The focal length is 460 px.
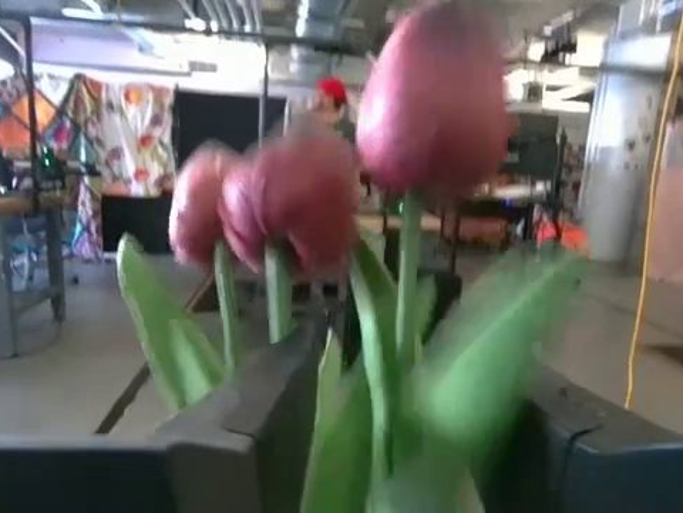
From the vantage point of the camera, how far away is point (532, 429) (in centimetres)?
6.6

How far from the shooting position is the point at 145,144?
14.840ft

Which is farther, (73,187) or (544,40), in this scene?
(544,40)

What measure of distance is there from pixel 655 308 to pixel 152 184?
4690 mm

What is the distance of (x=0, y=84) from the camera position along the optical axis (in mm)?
3924

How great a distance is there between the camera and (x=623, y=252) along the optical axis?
5.077 m

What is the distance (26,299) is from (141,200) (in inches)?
81.16

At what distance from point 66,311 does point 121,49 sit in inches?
116.29

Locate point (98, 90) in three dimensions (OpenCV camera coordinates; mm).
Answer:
(-2319, -1584, 4384)

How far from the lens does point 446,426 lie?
0.078 metres

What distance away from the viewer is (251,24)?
4669 millimetres

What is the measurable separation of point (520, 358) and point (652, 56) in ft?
19.587

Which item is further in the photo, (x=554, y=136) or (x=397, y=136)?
(x=554, y=136)

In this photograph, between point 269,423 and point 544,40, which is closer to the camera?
point 269,423

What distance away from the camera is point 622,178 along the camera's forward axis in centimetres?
498.0

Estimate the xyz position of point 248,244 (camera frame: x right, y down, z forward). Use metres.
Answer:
(-0.023, -0.003, 0.113)

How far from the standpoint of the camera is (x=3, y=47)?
12.772 ft

